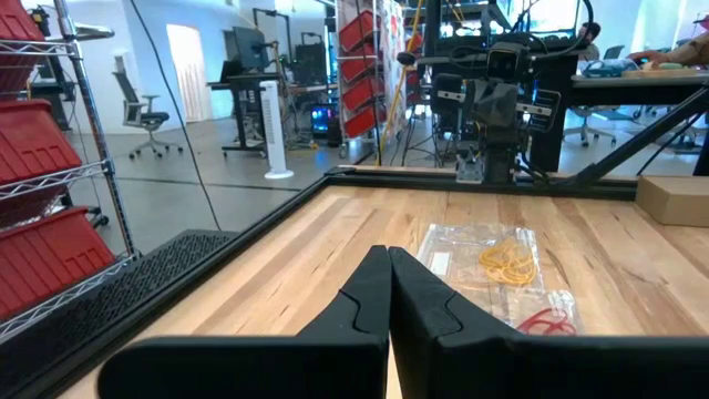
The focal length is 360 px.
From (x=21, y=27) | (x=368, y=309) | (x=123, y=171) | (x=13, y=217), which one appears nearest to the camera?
(x=368, y=309)

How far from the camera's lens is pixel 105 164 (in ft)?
3.603

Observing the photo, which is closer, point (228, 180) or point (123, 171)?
point (228, 180)

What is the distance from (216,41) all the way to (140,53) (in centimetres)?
99.8

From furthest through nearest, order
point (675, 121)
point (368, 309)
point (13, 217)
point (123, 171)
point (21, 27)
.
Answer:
1. point (123, 171)
2. point (13, 217)
3. point (21, 27)
4. point (675, 121)
5. point (368, 309)

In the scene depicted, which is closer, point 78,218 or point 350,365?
point 350,365

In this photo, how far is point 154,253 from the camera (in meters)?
0.881

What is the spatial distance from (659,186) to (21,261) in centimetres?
150.8

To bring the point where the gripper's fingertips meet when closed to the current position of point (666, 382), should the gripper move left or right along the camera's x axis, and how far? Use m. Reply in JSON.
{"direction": "right", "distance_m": 0.021}

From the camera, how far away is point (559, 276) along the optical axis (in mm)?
426

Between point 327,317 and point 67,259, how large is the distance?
136.6 cm

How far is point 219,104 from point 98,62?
1.601 m

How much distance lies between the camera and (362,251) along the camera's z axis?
0.512 m

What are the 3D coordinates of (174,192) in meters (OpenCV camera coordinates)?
(-1.750, -0.103, 3.418)

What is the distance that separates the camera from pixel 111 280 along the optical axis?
75.7 centimetres

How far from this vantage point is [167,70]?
469.7cm

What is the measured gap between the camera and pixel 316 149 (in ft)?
15.310

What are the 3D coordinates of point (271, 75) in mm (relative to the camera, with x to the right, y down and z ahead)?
(-1003, -1491, 4200)

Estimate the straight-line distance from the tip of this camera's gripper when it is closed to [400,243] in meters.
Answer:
0.424

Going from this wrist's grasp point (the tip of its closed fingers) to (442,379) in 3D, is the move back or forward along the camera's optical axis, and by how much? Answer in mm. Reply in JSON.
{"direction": "back", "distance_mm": 50}

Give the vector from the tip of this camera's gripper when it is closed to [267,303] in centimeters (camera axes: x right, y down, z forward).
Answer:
(-11.2, 9.4, 29.7)

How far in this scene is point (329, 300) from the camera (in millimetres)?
404

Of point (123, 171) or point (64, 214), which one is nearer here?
point (64, 214)

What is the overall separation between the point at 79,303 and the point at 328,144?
4.098 meters

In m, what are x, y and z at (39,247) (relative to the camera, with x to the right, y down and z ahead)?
(-0.939, 0.132, 1.048)

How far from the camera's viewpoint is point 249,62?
13.782ft

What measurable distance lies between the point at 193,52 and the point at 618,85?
16.161 feet
